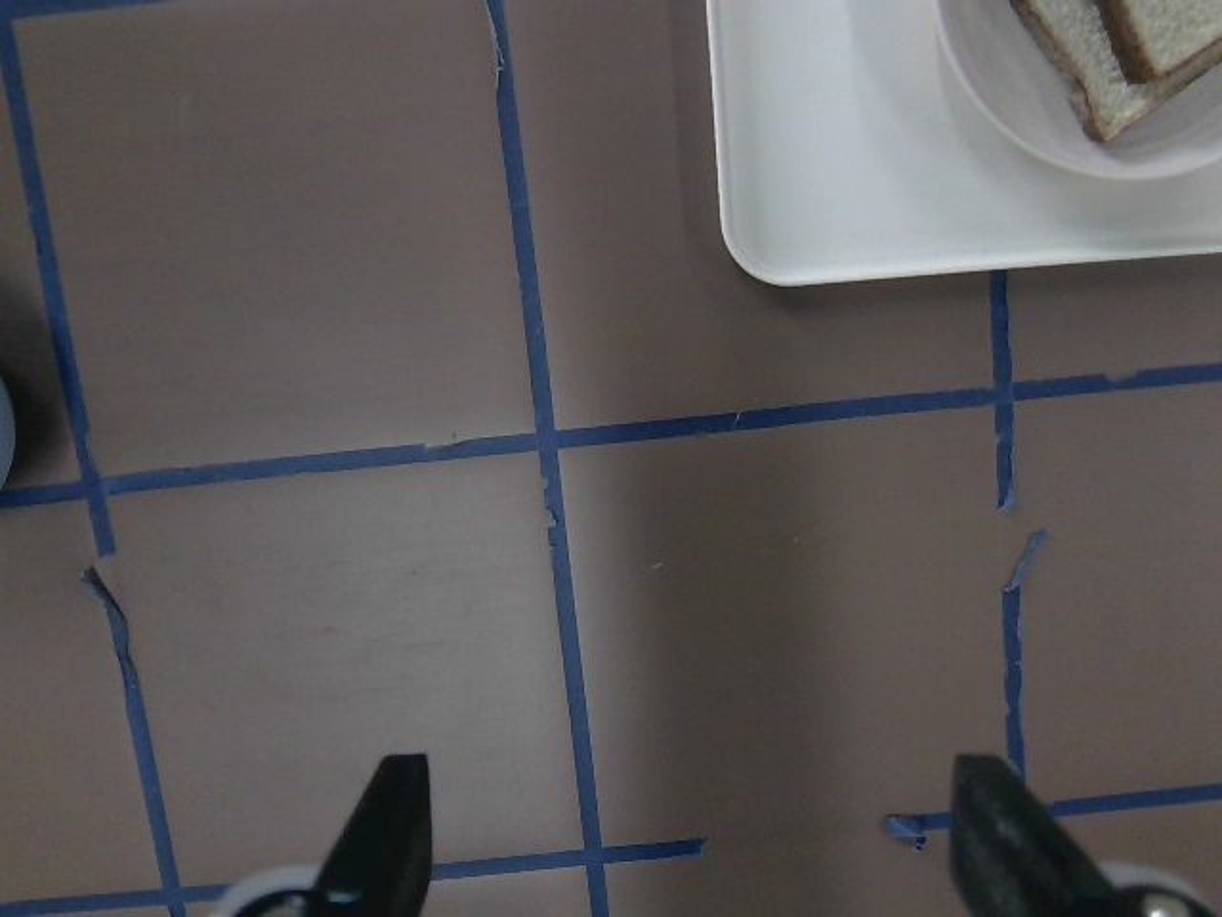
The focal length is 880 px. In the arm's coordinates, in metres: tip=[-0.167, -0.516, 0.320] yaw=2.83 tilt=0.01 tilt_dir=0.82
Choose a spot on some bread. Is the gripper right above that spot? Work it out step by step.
Bread: at (1159, 37)
Going straight down, the gripper lands at: (643, 500)
Offset right in the picture ≈ 0.241 m
Offset up in the picture ≈ 0.221 m
Picture right, in the arm's axes = (cos(yaw), sin(yaw)) = (cos(2.83), sin(2.83)) = (-0.952, 0.307)
Picture up, in the arm's axes = (-sin(yaw), cos(yaw)) = (-0.307, -0.952)
Move = offset right × picture right + offset up × picture up = 0.241 × (-0.952, 0.307) + 0.221 × (-0.307, -0.952) = (-0.297, -0.136) m
Goal = tip + move = (-0.167, -0.516) + (-0.297, -0.136) = (-0.464, -0.652) m
Length of the move = √((-0.297)² + (-0.136)²) = 0.327 m
Lined up (within 0.02 m)? 0.327 ≥ 0.02, so no
